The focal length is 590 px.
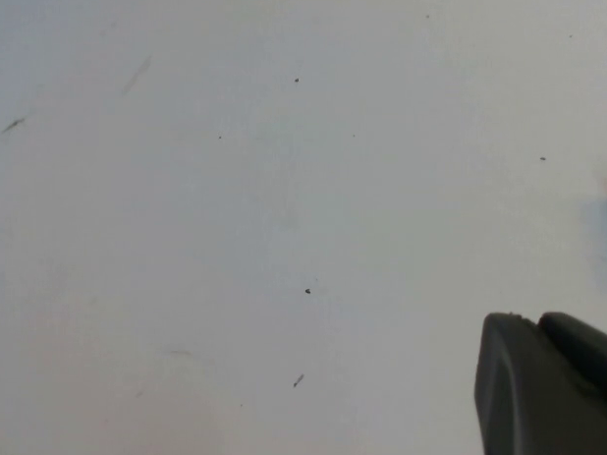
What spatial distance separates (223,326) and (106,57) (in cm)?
32.6

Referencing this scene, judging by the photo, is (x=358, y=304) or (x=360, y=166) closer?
(x=358, y=304)

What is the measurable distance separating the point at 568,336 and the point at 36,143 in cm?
40.6

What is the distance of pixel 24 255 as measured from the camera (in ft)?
1.108

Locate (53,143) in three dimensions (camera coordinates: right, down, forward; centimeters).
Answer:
(-17.6, -5.9, 42.0)

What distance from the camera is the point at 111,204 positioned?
0.362 m

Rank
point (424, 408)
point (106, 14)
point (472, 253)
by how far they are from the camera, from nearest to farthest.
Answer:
point (424, 408) → point (472, 253) → point (106, 14)

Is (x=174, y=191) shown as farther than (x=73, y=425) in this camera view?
Yes

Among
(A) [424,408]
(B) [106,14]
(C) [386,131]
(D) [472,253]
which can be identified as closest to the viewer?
(A) [424,408]

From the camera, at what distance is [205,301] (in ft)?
0.973

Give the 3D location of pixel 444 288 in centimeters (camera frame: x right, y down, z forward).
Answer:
(6.8, 2.9, 28.5)

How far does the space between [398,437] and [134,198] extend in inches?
8.57

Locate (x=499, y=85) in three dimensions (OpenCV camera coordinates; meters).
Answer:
(0.134, -0.098, 0.410)

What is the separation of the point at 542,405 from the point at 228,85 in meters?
0.408

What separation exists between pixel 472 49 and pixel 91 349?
13.47 inches

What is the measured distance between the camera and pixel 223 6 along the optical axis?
564mm

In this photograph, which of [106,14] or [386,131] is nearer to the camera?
[386,131]

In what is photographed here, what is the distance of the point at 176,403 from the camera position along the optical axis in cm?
25.5

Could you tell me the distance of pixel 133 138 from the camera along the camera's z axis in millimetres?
414

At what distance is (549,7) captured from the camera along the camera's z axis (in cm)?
48.7

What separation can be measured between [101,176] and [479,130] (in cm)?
24.3

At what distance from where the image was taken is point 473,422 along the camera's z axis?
0.234m

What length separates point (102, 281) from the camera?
0.315 meters
